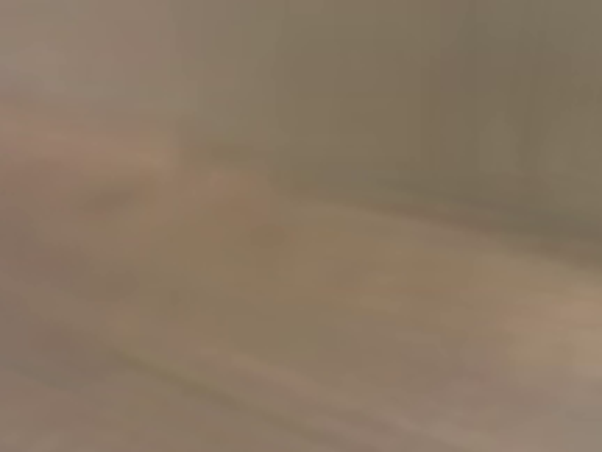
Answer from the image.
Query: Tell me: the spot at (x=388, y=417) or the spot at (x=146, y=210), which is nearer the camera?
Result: spot at (x=388, y=417)
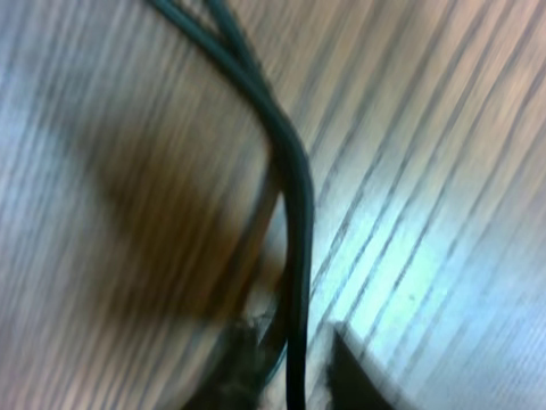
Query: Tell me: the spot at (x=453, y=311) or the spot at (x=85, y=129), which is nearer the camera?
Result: spot at (x=85, y=129)
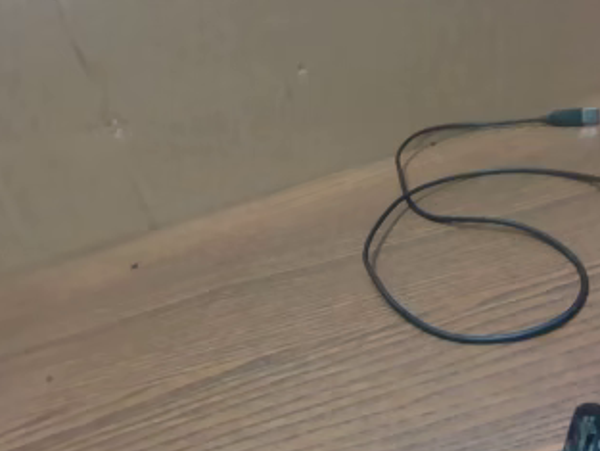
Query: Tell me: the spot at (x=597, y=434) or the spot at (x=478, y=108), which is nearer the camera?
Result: spot at (x=597, y=434)
